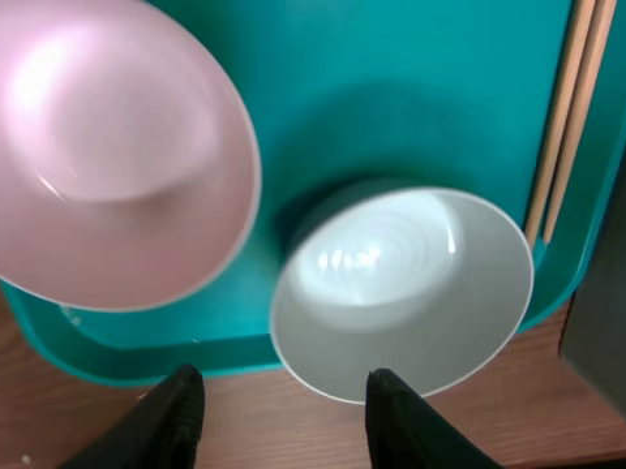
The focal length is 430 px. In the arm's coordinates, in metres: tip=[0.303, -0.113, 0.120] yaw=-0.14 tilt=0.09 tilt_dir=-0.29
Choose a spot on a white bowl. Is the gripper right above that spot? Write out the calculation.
White bowl: pixel (403, 295)
Going straight down, the gripper lands at: (262, 187)
Offset right in the picture: about 0.080 m
Offset up in the picture: about -0.066 m
Picture right, in the arm's axes = (cos(yaw), sin(yaw)) = (cos(-0.14), sin(-0.14)) = (0.990, -0.140)
Picture up, in the arm's axes = (-sin(yaw), cos(yaw)) = (0.140, 0.990)
Move = offset right * picture right + offset up * picture up = 0.080 * (0.990, -0.140) + (-0.066) * (0.140, 0.990) = (0.070, -0.077) m
Target = tip + move = (0.303, -0.113) + (0.070, -0.077) = (0.373, -0.190) m
Distance to move = sqrt(0.070^2 + (-0.077)^2) = 0.104 m
Lined up (within 0.02 m)? 0.104 >= 0.02, so no
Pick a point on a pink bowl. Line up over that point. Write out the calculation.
Pink bowl: pixel (74, 138)
Going straight down, the gripper lands at: (262, 187)
Offset right in the picture: about -0.081 m
Offset up in the picture: about 0.027 m
Picture right, in the arm's axes = (cos(yaw), sin(yaw)) = (cos(-0.14), sin(-0.14)) = (0.990, -0.140)
Picture up, in the arm's axes = (-sin(yaw), cos(yaw)) = (0.140, 0.990)
Move = offset right * picture right + offset up * picture up = -0.081 * (0.990, -0.140) + 0.027 * (0.140, 0.990) = (-0.076, 0.038) m
Target = tip + move = (0.303, -0.113) + (-0.076, 0.038) = (0.227, -0.075) m
Distance to move = sqrt((-0.076)^2 + 0.038^2) = 0.085 m
Lined up before the move (within 0.02 m)? 0.085 >= 0.02, so no
